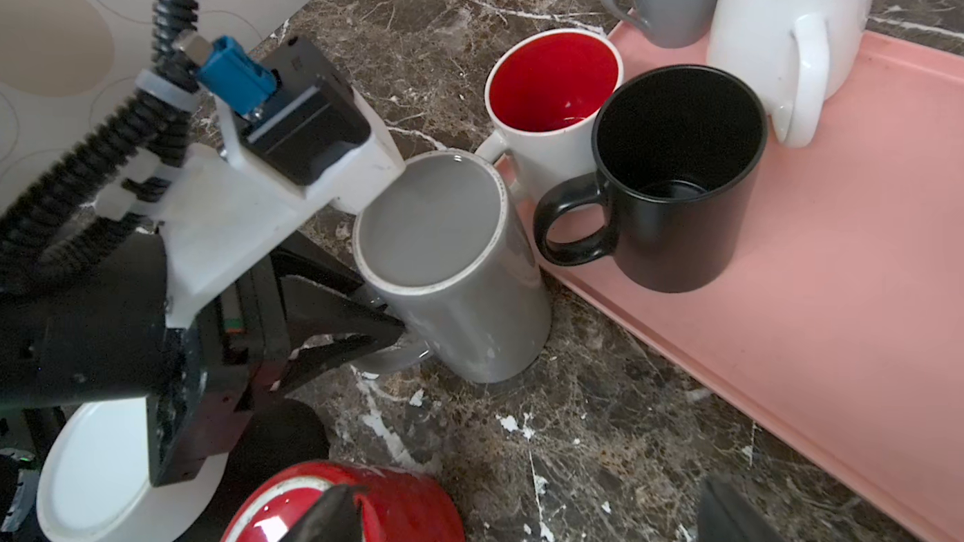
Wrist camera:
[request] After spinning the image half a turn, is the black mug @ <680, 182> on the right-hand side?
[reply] No.
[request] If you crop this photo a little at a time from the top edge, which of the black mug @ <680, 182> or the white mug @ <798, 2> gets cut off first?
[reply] The white mug.
